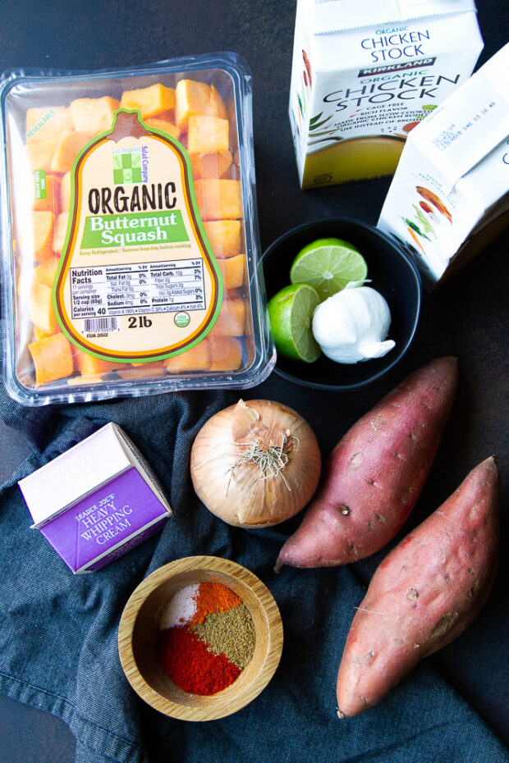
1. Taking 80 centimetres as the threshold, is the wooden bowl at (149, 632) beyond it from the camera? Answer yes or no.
no
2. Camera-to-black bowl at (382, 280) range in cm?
58.9 centimetres
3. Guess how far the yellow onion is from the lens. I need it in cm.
52.0 centimetres
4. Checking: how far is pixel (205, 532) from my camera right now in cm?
56.5 centimetres
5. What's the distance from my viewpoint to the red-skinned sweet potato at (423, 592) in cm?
53.3 centimetres
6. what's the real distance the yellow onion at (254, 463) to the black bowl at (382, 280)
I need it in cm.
16.4 centimetres
